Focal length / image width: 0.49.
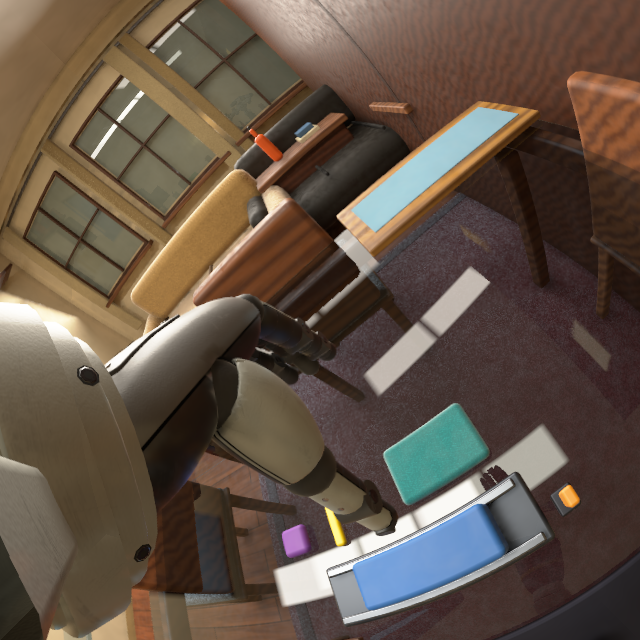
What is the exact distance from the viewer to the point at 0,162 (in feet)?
5.915

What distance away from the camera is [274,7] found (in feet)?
4.041

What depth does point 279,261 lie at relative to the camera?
82.6 cm

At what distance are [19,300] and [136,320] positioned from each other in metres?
1.615

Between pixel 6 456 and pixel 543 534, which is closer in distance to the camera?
pixel 6 456

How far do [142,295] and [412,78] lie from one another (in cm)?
238.7

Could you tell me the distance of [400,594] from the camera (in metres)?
0.252

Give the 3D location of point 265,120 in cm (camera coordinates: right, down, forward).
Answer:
(-53.6, -196.1, 265.9)

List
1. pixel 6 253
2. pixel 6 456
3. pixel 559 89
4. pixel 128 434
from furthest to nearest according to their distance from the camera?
pixel 6 253, pixel 559 89, pixel 128 434, pixel 6 456

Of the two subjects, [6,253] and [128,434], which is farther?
[6,253]

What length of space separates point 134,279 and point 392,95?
3457 mm

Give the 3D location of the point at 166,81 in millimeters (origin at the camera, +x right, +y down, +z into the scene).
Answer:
(-1514, -2352, 2241)

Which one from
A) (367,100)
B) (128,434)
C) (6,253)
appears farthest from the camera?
(6,253)

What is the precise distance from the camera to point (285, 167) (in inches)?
76.99

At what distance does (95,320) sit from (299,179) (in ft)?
11.097

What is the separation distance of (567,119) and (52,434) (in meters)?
1.014

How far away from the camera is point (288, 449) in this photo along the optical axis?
0.255ft

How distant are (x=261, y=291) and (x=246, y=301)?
77.1cm

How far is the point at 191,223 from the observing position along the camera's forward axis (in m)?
2.111

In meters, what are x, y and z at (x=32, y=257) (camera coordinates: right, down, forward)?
(-3.436, -0.747, 2.630)

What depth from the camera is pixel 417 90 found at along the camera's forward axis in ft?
3.587

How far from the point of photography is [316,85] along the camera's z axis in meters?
2.123

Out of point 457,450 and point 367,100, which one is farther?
point 367,100
